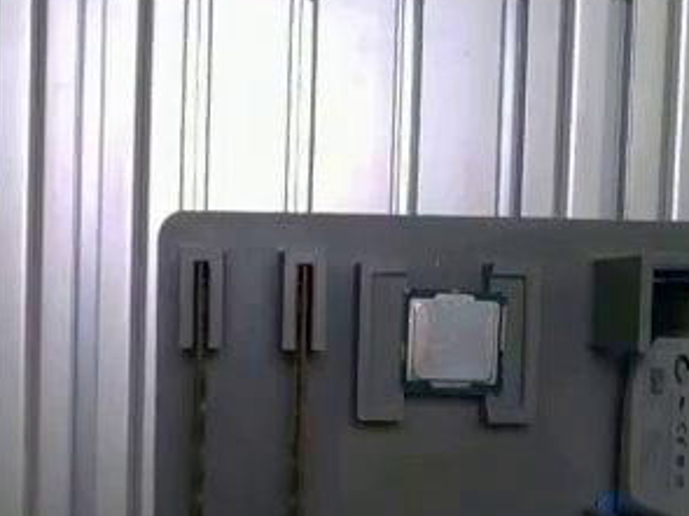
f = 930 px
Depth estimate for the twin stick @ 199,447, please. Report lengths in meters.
Approx. 0.332 m.
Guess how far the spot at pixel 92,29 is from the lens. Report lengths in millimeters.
Approx. 345 mm.
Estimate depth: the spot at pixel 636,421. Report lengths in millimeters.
Approx. 340 mm.
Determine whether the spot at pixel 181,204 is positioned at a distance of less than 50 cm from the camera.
Yes.
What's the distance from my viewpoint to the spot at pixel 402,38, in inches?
Approx. 14.2 in.
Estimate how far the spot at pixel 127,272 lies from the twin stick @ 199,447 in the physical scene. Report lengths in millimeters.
Approx. 71 mm.
